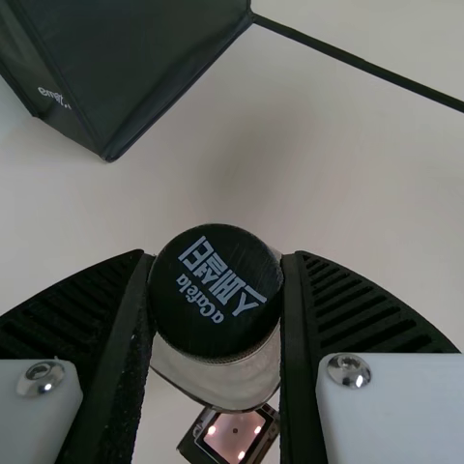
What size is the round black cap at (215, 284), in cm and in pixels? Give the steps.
Real size ≈ 3.9 cm
Opposite edges: (209, 359), (220, 224)
Size in pixels = √((220 − 209)² + (359 − 224)²) = 135 px
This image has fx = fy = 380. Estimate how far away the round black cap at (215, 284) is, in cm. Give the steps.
Distance = focal length × real size ÷ size in pixels = 380 × 3.9 ÷ 135 = 11.0 cm
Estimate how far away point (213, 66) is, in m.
0.473
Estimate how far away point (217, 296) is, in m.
0.106
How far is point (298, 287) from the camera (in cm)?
10.6
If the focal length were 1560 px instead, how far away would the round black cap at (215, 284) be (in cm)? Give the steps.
Distance = focal length × real size ÷ size in pixels = 1560 × 3.9 ÷ 135 = 45.1 cm
